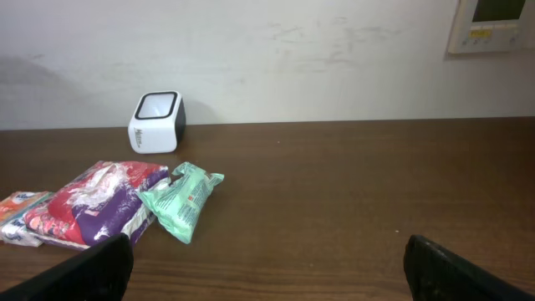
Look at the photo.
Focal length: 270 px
Question: How far do the arm's fingertips sit from the green packet near [175, 203]? Tell me briefly.
Answer: The gap between the jaw tips and the green packet near [175, 203] is about 10.3 inches.

